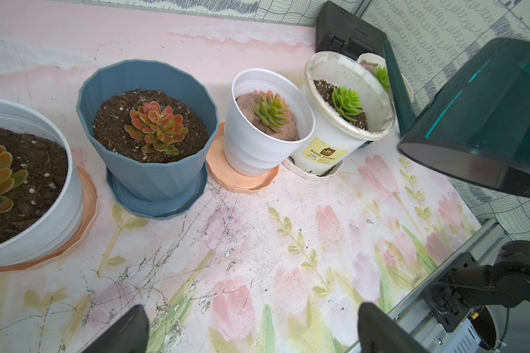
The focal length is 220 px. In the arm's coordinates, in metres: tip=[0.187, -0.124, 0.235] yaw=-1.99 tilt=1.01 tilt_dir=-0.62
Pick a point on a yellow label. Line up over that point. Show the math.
Yellow label: at (319, 152)
Spot straight below the gripper: (199, 321)
Error right in the picture: about 0.168 m
Error up in the picture: about 0.238 m
Picture right, in the arm's axes = (cos(yaw), sin(yaw)) = (cos(-1.99), sin(-1.99)) = (-0.407, -0.913)
Picture up, in the arm's axes = (-sin(yaw), cos(yaw)) = (0.913, -0.407)
Move = error right * picture right + error up * picture up = 0.168 * (-0.407, -0.913) + 0.238 * (0.913, -0.407) = (0.149, -0.250) m
Target = tip + move = (0.187, -0.124) + (0.149, -0.250) = (0.336, -0.374) m
Length of the move = sqrt(0.149^2 + (-0.250)^2) = 0.291 m
Lined up to begin with (within 0.02 m)? 0.291 >= 0.02, so no
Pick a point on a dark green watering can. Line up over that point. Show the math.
Dark green watering can: at (490, 134)
Spot straight below the gripper: (199, 321)
Error right in the picture: about 0.275 m
Error up in the picture: about 0.169 m
Picture right, in the arm's axes = (cos(yaw), sin(yaw)) = (cos(-1.99), sin(-1.99)) = (-0.407, -0.913)
Picture up, in the arm's axes = (-sin(yaw), cos(yaw)) = (0.913, -0.407)
Move = error right * picture right + error up * picture up = 0.275 * (-0.407, -0.913) + 0.169 * (0.913, -0.407) = (0.042, -0.320) m
Target = tip + move = (0.187, -0.124) + (0.042, -0.320) = (0.229, -0.444) m
Length of the move = sqrt(0.042^2 + (-0.320)^2) = 0.323 m
Lined up to begin with (within 0.02 m)? 0.323 >= 0.02, so no
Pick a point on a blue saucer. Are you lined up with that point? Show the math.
Blue saucer: at (166, 209)
Spot straight below the gripper: (199, 321)
Error right in the picture: about -0.063 m
Error up in the picture: about 0.131 m
Picture right, in the arm's axes = (cos(yaw), sin(yaw)) = (cos(-1.99), sin(-1.99)) = (-0.407, -0.913)
Picture up, in the arm's axes = (-sin(yaw), cos(yaw)) = (0.913, -0.407)
Move = error right * picture right + error up * picture up = -0.063 * (-0.407, -0.913) + 0.131 * (0.913, -0.407) = (0.145, 0.004) m
Target = tip + move = (0.187, -0.124) + (0.145, 0.004) = (0.332, -0.120) m
Length of the move = sqrt(0.145^2 + 0.004^2) = 0.145 m
Lined up (within 0.02 m)? 0.145 >= 0.02, so no
